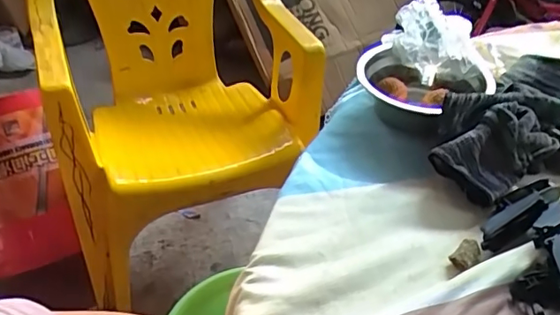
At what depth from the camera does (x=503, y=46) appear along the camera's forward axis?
2.047 ft

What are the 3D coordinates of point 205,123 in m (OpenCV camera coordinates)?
(-0.186, -0.086, 1.388)

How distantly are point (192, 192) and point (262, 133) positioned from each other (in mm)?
291

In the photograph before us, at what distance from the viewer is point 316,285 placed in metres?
0.400

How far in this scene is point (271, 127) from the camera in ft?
4.499

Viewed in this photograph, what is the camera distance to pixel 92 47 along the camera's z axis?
7.897 feet

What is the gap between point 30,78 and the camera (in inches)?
97.56

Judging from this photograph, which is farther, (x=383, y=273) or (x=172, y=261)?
(x=172, y=261)

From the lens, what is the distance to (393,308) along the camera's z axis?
0.386m

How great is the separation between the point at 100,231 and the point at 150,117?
14.00 inches

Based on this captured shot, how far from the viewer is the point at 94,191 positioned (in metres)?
1.164

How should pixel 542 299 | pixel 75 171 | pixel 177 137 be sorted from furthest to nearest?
pixel 177 137 → pixel 75 171 → pixel 542 299

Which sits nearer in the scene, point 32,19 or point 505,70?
point 505,70

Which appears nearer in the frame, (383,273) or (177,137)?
(383,273)

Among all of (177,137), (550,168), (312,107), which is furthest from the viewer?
(177,137)

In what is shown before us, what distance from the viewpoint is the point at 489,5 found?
2185mm

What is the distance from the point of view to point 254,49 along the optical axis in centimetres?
248.7

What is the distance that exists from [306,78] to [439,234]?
0.854m

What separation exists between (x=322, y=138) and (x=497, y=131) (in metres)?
0.166

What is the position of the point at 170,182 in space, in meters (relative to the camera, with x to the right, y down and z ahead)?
(-0.222, 0.050, 1.138)

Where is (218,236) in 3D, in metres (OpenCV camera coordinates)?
(-0.172, 0.221, 1.568)

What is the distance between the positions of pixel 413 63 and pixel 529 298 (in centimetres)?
28.9

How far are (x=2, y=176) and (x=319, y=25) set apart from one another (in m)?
1.302
